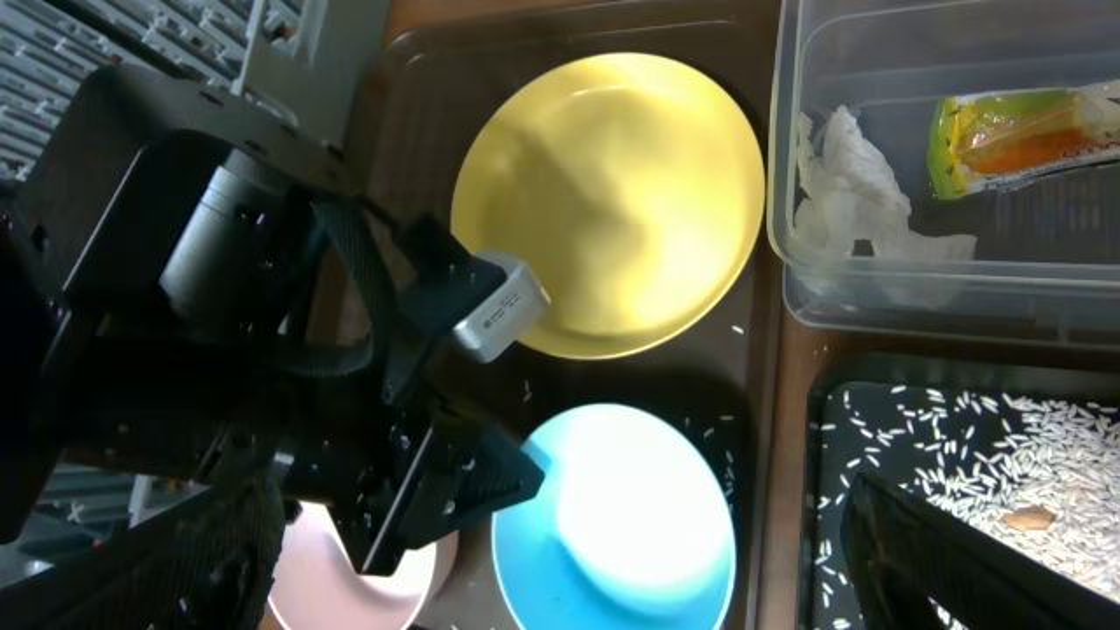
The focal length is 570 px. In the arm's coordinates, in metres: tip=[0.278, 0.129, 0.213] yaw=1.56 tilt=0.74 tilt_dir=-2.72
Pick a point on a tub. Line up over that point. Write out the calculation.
Tub: pixel (980, 333)
Going straight down, the gripper lands at: (702, 473)
Gap right in the picture ≈ 0.127 m
Gap up in the picture ≈ 0.065 m
Picture right, in the arm's axes = (cos(yaw), sin(yaw)) = (cos(1.56), sin(1.56)) = (0.011, 1.000)
Picture up, in the arm's axes = (-sin(yaw), cos(yaw)) = (-1.000, 0.011)
Move = gap right · picture right + gap up · picture up = 0.127 · (0.011, 1.000) + 0.065 · (-1.000, 0.011) = (-0.064, 0.128) m
Target = tip + move = (0.278, 0.129) + (-0.064, 0.128) = (0.214, 0.257) m
Length of the move = √((-0.064)² + 0.128²) = 0.143 m
Lined up already (within 0.02 m)? 0.143 ≥ 0.02, so no
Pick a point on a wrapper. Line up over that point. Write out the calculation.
Wrapper: pixel (1026, 142)
Going straight down, the gripper lands at: (702, 473)
Gap right in the picture ≈ 0.152 m
Gap up in the picture ≈ 0.150 m
Picture right, in the arm's axes = (cos(yaw), sin(yaw)) = (cos(1.56), sin(1.56)) = (0.011, 1.000)
Picture up, in the arm's axes = (-sin(yaw), cos(yaw)) = (-1.000, 0.011)
Move = gap right · picture right + gap up · picture up = 0.152 · (0.011, 1.000) + 0.150 · (-1.000, 0.011) = (-0.148, 0.154) m
Target = tip + move = (0.278, 0.129) + (-0.148, 0.154) = (0.130, 0.283) m
Length of the move = √((-0.148)² + 0.154²) = 0.214 m
Lined up already (within 0.02 m)? 0.214 ≥ 0.02, so no
